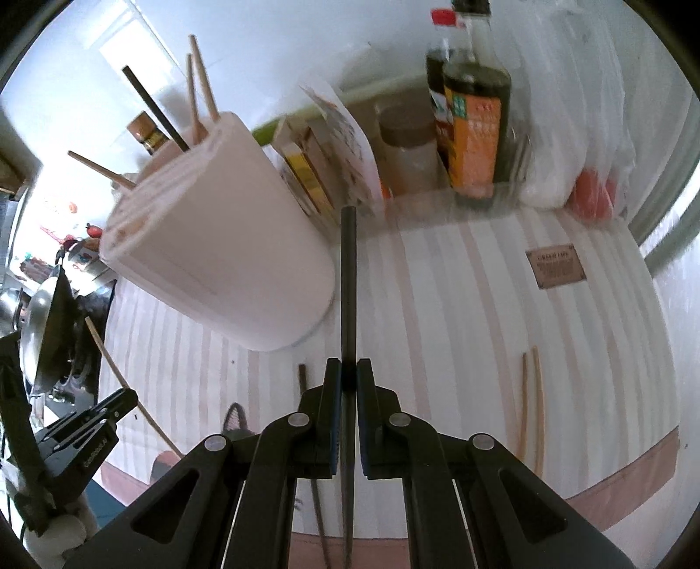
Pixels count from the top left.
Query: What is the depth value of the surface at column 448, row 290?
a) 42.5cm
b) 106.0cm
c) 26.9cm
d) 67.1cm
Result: c
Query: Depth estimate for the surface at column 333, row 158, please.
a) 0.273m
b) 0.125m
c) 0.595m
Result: a
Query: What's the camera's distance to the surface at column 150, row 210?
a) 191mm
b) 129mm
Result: b
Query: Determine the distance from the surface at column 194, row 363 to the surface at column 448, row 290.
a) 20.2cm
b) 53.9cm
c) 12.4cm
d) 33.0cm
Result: d
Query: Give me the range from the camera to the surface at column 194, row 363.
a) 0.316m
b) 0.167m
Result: a
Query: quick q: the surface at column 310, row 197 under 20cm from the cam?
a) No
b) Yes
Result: a
